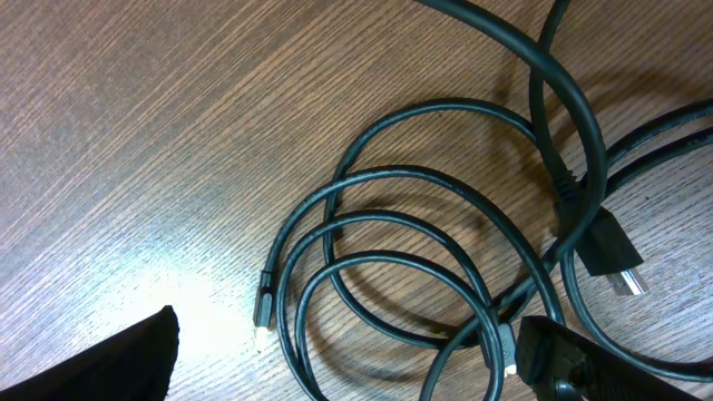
- In gripper-forward terms, how far away is the pronged plug at (615, 265) from the tips? No need to be exact. Tell me briefly.
- 0.04m.
- How far must the arm move sideways so the gripper is aligned with the pronged plug at (615, 265)? No need to be exact. Tell me briefly.
- Just about 0.10m to the right.
